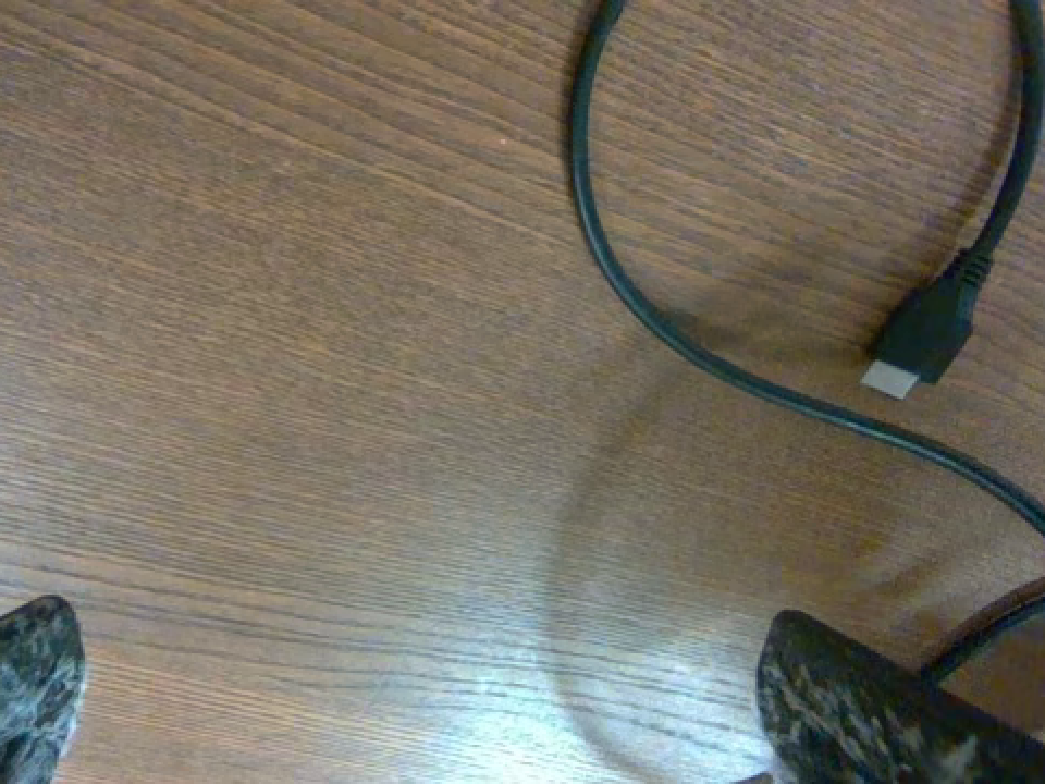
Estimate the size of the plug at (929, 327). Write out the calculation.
True size: about 5.1 cm
Endpoints: (885, 390), (981, 255)
Size in the image = sqrt((981 - 885)^2 + (390 - 255)^2) = 166 px
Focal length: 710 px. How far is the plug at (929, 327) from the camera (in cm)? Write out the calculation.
Depth = focal length * true size / size in the image = 710 * 5.1 / 166 = 21.8 cm
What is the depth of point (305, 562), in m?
0.233
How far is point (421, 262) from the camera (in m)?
0.211
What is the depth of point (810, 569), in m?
0.256
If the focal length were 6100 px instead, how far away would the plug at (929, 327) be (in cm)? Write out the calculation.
Depth = focal length * true size / size in the image = 6100 * 5.1 / 166 = 187.4 cm
